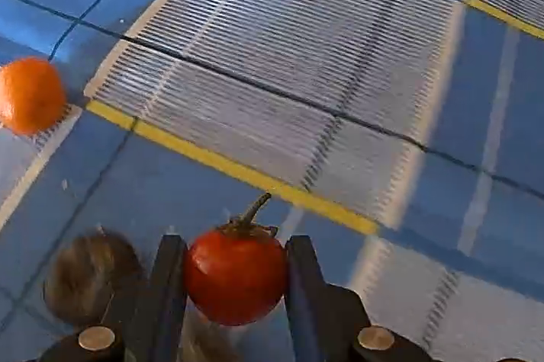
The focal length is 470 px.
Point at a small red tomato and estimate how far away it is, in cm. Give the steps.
Location: (237, 264)
Endpoints: (193, 301), (279, 244)
Apparent span = sqrt((279 - 193)^2 + (301 - 244)^2) = 103 px
Real span: about 2.5 cm
Distance = focal length * real span / apparent span = 470 * 2.5 / 103 = 11.4 cm
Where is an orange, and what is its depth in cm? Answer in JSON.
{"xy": [30, 98], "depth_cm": 21.9}
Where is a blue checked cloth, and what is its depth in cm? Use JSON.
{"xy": [534, 168], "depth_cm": 19.7}
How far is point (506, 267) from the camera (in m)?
0.176
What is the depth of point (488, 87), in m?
0.223
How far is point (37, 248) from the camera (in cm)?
20.9
